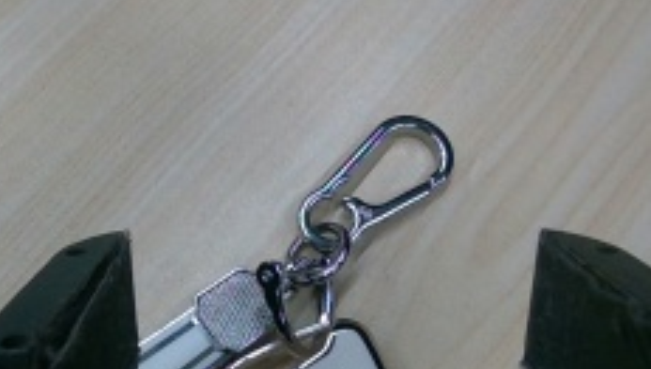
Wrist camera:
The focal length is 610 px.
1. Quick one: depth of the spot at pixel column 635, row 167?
Approx. 16.0cm
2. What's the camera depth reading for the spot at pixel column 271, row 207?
Approx. 15.1cm
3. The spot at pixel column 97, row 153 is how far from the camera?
Approx. 15.5cm
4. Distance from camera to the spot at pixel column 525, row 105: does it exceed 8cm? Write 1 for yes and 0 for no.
1
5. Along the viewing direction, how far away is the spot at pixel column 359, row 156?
Approx. 15.6cm
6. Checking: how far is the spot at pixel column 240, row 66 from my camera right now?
Approx. 16.8cm
